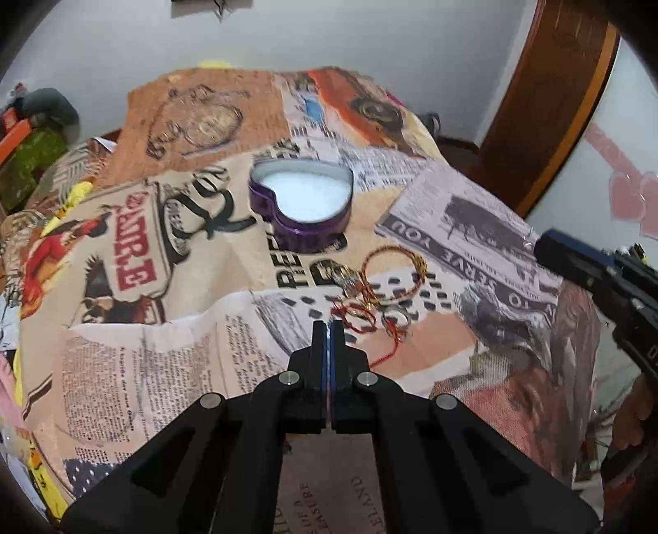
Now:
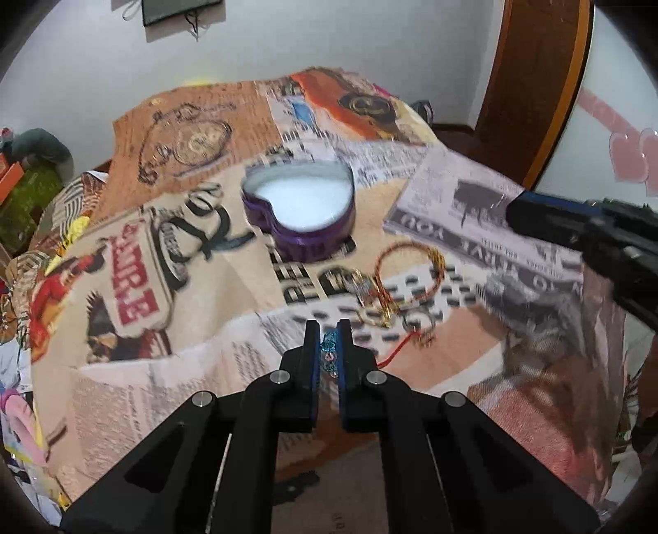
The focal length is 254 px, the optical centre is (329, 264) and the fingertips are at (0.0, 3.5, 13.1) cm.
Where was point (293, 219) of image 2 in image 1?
[294, 212]
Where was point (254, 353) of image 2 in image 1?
[244, 326]
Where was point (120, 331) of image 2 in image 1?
[117, 295]
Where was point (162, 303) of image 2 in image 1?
[161, 273]
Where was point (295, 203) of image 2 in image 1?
[298, 197]
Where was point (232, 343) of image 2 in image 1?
[225, 316]
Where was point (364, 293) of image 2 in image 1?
[350, 286]
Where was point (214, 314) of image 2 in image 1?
[211, 288]
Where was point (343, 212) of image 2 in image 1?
[340, 211]
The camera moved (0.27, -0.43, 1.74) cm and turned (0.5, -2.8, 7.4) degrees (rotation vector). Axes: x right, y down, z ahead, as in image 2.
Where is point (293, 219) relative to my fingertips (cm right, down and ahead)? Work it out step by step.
Same point in image 1: (294, 212)
Lens distortion: small
Without the rotation = (294, 212) rotated by (-0.5, 2.8, -7.4) degrees = (300, 219)
Disparity in x = 300 - 293 = 7 px, too small to triangulate
Depth by eye ≈ 18.7 cm
Right of the camera = (x - centre x) · depth / focal length = (293 - 329) · 18.7 / 254 = -2.7 cm
Down from the camera = (y - centre y) · depth / focal length = (219 - 264) · 18.7 / 254 = -3.3 cm
From the fingertips = (right, down, depth) - fingertips = (-2.7, -3.3, 18.7) - (0.0, 3.5, 13.1) = (-2.7, -6.8, 5.6) cm
Is that point where the fingertips would close? no
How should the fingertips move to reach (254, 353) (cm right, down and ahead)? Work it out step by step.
Same point in image 1: (244, 326)
Lens distortion: too large to triangulate
Depth by eye ≈ 13.5 cm
Right of the camera ≈ -4.3 cm
Down from the camera ≈ 5.1 cm
From the fingertips = (right, down, depth) - fingertips = (-4.3, 5.1, 13.5) - (0.0, 3.5, 13.1) = (-4.3, 1.6, 0.4) cm
Is that point where the fingertips would close? maybe
